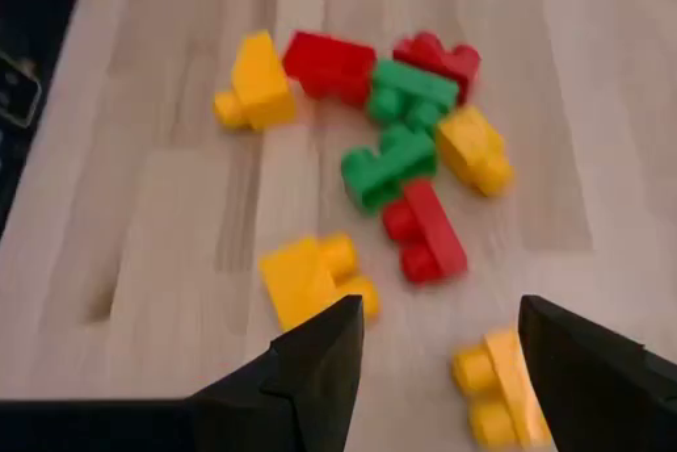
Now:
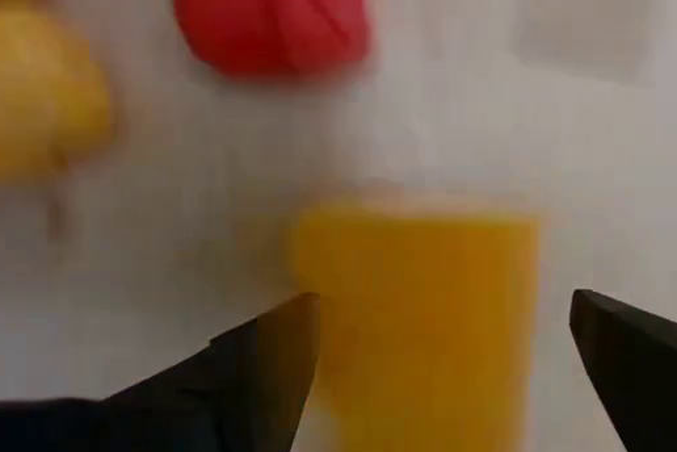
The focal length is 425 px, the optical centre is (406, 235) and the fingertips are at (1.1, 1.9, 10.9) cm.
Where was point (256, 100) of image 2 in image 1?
[431, 296]
